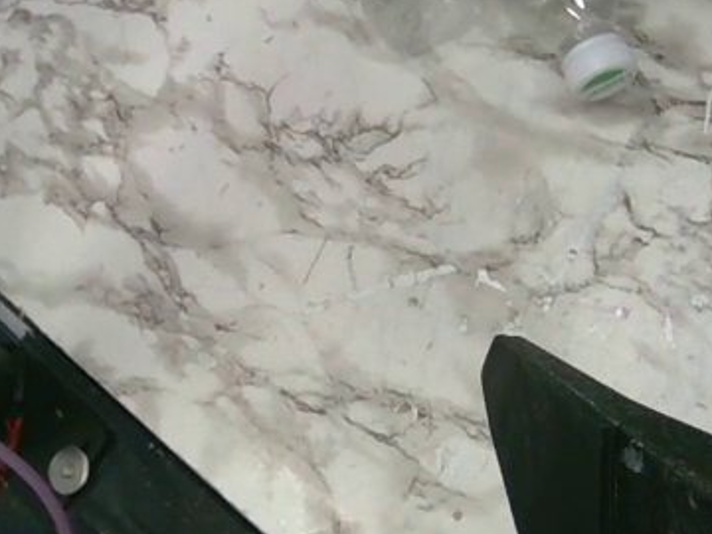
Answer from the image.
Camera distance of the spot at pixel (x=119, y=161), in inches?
22.5

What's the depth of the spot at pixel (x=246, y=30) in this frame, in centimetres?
55.7

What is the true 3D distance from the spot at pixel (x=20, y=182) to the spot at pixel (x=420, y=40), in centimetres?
31.1

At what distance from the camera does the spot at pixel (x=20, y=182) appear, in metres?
0.604

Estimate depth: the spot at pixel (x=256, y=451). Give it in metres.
0.472

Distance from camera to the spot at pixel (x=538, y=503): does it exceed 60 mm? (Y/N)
Y

